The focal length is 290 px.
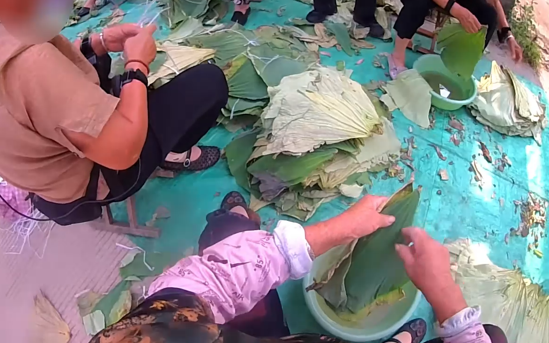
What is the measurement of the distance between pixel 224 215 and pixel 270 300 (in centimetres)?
19.0

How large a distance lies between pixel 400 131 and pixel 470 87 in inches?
20.76

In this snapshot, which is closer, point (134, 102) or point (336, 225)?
point (336, 225)

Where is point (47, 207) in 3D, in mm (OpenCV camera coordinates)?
(-536, 102, 526)

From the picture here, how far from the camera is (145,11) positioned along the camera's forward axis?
5.846 feet

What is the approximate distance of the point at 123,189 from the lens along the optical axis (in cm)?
59.4

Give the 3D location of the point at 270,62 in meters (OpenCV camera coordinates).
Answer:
(-0.014, -0.496, 1.241)

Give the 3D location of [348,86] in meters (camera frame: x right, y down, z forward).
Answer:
(0.280, -0.310, 1.007)

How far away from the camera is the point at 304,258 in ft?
1.314

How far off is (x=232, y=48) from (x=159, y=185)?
0.665 metres

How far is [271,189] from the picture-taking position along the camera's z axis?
90.6 cm

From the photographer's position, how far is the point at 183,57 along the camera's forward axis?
0.848 metres

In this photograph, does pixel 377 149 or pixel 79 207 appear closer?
pixel 79 207

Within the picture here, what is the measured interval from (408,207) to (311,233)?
0.182m

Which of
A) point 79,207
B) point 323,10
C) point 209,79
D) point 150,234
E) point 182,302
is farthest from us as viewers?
point 323,10

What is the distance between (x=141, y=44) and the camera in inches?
21.81

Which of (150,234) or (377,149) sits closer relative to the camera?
(150,234)

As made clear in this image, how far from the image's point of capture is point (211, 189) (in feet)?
3.303

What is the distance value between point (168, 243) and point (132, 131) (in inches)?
21.11

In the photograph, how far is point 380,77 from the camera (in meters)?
1.291

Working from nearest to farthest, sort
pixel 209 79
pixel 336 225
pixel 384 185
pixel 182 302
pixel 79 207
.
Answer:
pixel 182 302, pixel 336 225, pixel 79 207, pixel 209 79, pixel 384 185

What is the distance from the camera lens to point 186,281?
326 millimetres

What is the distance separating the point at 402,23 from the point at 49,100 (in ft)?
4.195
